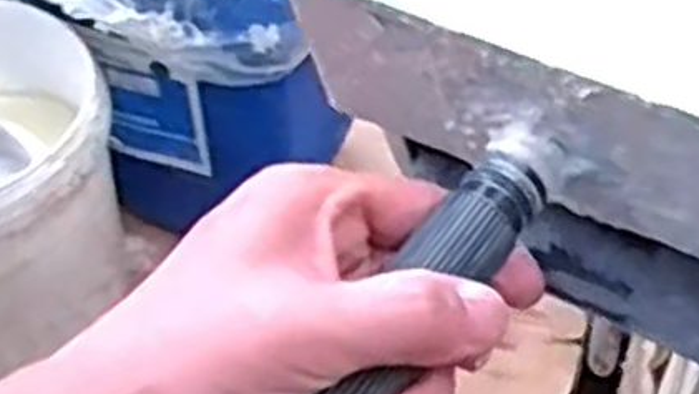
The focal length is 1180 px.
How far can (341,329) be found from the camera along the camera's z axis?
0.951 ft

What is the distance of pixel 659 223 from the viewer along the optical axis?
0.35 m

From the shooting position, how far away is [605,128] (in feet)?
1.06

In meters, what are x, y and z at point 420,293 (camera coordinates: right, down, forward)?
(0.018, 0.024, 0.291)

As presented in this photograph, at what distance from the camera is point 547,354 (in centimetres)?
148.1

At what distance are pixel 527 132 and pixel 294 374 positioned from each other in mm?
106

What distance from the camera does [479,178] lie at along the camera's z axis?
1.102ft

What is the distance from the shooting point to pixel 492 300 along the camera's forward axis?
12.19 inches

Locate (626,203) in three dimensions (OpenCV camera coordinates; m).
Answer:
(0.083, 0.002, 0.347)

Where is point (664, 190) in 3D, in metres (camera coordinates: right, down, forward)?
(0.091, -0.002, 0.333)

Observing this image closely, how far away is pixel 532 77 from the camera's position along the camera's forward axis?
325 mm

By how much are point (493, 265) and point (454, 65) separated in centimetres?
6.1

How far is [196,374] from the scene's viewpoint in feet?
0.94

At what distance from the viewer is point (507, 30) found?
1.247 feet

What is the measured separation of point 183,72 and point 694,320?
94.8 centimetres

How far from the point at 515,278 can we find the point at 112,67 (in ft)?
3.49
